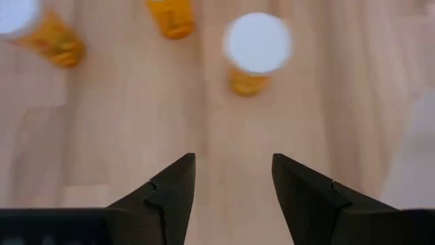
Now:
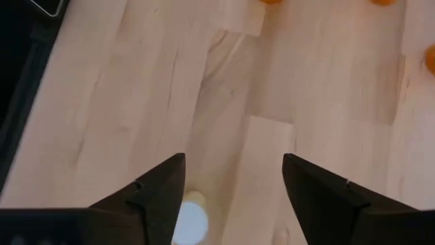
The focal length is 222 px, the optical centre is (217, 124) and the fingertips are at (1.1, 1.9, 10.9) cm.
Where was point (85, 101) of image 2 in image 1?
out of view
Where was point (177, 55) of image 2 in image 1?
out of view
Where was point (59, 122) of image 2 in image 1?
out of view
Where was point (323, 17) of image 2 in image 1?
[123, 65]
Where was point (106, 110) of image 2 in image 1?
out of view
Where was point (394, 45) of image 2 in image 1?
[196, 72]
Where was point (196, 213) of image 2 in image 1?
out of view
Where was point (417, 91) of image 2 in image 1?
[222, 113]
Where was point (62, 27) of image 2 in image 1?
out of view
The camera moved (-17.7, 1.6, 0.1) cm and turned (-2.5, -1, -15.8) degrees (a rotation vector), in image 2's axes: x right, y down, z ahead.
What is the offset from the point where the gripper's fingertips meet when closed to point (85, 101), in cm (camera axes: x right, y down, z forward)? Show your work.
In image 1: out of view, so can't triangulate
Depth ≈ 20.5 cm
Right of the camera ≈ -12.4 cm
Down from the camera ≈ -2.1 cm
From the fingertips = (right, down, depth) - fingertips = (-12.4, -2.1, 20.5) - (1.1, 1.9, 10.9) = (-13.5, -4.0, 9.6) cm
Would the fingertips close on that exact spot? no
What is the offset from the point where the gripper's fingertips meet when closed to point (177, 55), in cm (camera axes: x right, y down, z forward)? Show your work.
In image 1: out of view, so can't triangulate
Depth ≈ 21.2 cm
Right of the camera = (x - centre x) * depth / focal length = (177 - 217) * 21.2 / 222 = -3.8 cm
Down from the camera = (y - centre y) * depth / focal length = (55 - 124) * 21.2 / 222 = -6.6 cm
From the fingertips = (right, down, depth) - fingertips = (-3.8, -6.6, 21.2) - (1.1, 1.9, 10.9) = (-4.9, -8.5, 10.3) cm
Would the fingertips close on that exact spot? no
